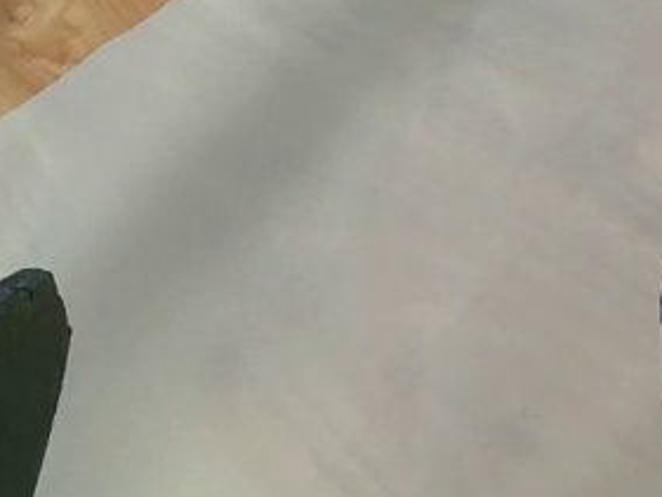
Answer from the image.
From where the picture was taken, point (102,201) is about 49 centimeters away.
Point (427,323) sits 38 centimeters from the camera.
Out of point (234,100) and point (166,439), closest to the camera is point (166,439).
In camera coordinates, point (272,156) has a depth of 45 centimeters.
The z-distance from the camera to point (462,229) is 39 centimeters.
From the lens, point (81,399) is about 44 centimeters away.
